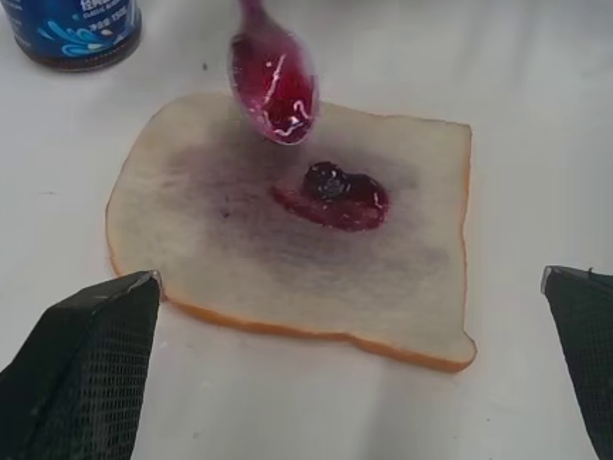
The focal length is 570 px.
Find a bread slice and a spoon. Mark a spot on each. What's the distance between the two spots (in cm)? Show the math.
Bread slice: pixel (295, 236), depth: about 20.2 cm
Spoon: pixel (268, 77), depth: about 18.1 cm
Difference in the image plane: about 5.2 cm
Depth difference = 20.2 - 18.1 = 2.1 cm
Distance = sqrt(difference in the image plane^2 + depth difference^2) = sqrt(5.2^2 + 2.1^2) = 5.6 cm
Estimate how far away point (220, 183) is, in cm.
21.2
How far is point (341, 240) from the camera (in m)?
0.202
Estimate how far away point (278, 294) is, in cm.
19.1
